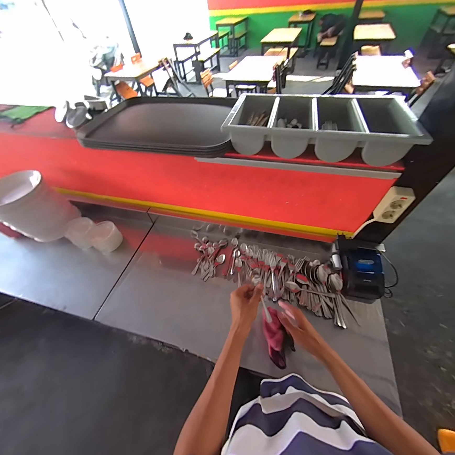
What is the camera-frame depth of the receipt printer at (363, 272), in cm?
72.8
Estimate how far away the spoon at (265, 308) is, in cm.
52.1
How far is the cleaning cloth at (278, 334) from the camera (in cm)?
60.9
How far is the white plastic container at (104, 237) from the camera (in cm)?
93.7
